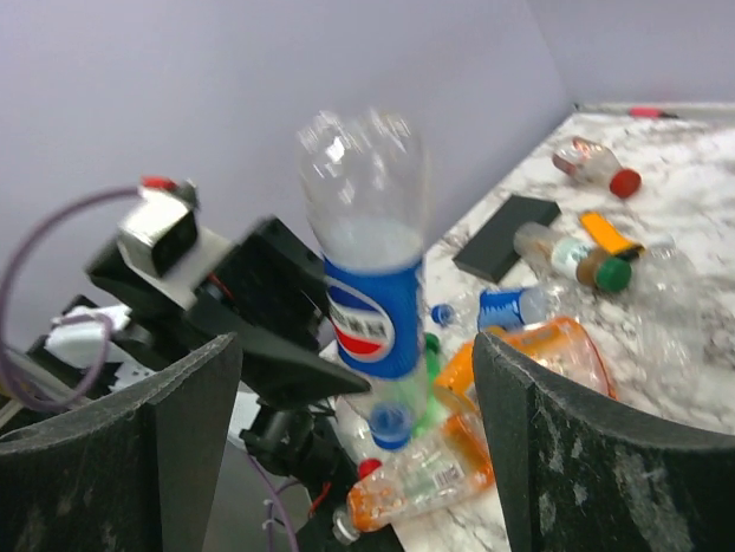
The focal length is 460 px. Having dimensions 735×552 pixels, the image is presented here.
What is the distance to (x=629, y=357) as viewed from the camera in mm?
502

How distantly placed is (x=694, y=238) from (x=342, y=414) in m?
0.533

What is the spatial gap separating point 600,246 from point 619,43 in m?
0.386

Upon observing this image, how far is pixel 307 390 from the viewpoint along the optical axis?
30.0 cm

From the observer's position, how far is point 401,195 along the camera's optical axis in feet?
0.693

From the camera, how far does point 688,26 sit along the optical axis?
64.6cm

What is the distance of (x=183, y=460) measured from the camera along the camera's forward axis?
104 mm

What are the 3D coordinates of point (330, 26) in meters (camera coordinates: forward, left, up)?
(0.734, 0.059, 0.395)

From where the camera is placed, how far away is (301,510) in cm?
64.2

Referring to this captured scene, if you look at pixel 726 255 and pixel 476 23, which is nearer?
pixel 726 255

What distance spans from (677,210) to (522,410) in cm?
63.0

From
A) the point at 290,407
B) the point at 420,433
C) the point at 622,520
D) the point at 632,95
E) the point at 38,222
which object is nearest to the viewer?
the point at 622,520

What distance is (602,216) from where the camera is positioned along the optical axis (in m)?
0.646

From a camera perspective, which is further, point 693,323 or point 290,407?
point 693,323

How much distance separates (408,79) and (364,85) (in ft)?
0.271

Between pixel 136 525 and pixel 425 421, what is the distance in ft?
1.729

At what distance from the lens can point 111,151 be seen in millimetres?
680

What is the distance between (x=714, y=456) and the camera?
4.4 cm

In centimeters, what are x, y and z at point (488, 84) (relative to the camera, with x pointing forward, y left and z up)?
(86.5, -22.7, 35.9)

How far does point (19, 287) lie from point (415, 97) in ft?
2.308

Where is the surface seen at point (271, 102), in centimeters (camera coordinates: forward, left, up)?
(73.8, 15.3, 27.6)

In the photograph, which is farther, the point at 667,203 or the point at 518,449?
the point at 667,203

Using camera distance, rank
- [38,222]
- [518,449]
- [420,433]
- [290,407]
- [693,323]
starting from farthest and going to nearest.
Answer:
[38,222], [420,433], [693,323], [290,407], [518,449]
